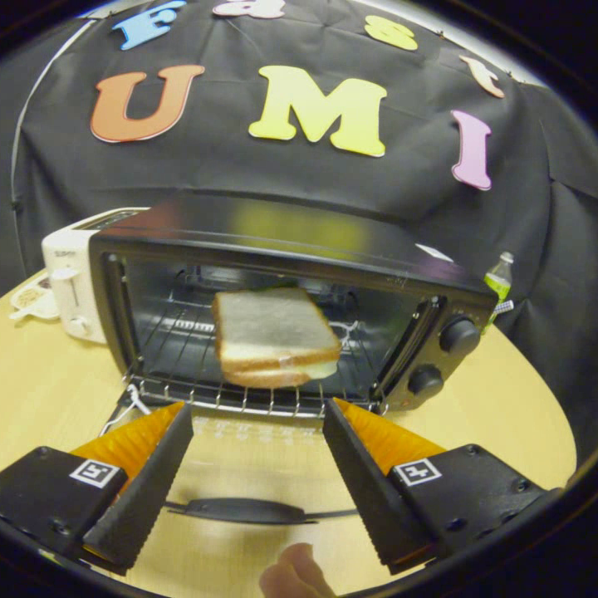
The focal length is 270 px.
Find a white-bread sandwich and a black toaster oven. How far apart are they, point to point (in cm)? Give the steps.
White-bread sandwich: at (273, 336), depth ~ 21.3 cm
Black toaster oven: at (296, 274), depth ~ 16.1 cm
Offset in the image plane ~ 5.0 cm
Depth offset = 21.3 - 16.1 = 5.2 cm
Total distance = sqrt(offset in the image plane**2 + depth offset**2) = sqrt(5.0**2 + 5.2**2) = 7.2 cm
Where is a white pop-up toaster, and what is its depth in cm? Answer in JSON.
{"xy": [75, 286], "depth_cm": 25.2}
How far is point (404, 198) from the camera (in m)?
0.555
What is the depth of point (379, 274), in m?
0.158
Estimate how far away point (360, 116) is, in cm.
47.2
